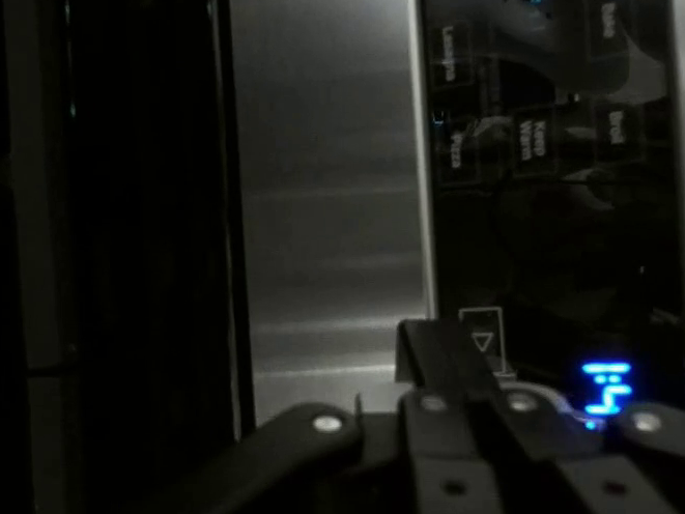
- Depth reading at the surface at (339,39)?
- 9 inches
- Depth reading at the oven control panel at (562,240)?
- 8 inches
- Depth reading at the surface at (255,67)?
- 10 inches
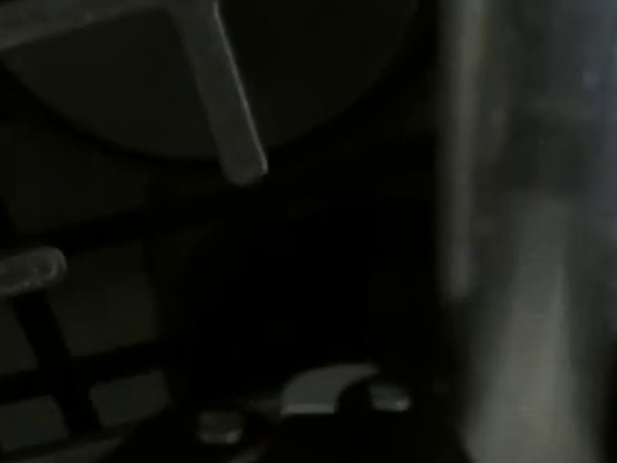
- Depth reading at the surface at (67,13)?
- 8 inches
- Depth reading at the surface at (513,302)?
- 6 inches
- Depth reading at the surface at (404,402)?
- 5 inches
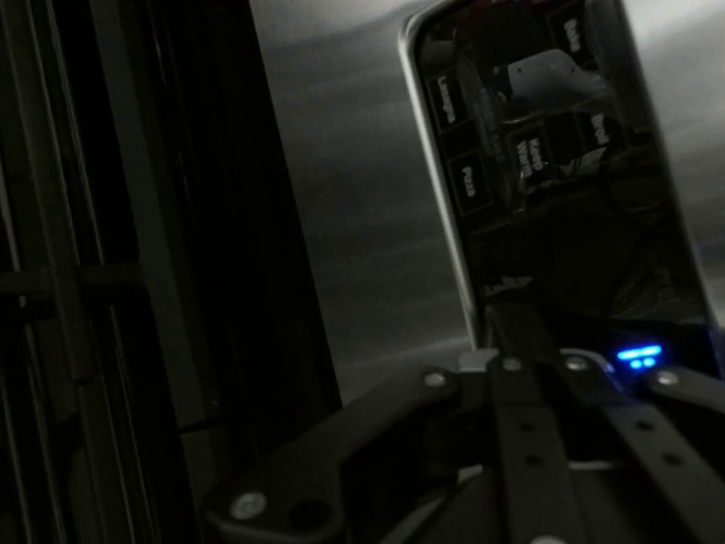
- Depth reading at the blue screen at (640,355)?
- 6 inches
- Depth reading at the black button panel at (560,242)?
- 6 inches
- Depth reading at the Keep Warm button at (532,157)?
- 6 inches
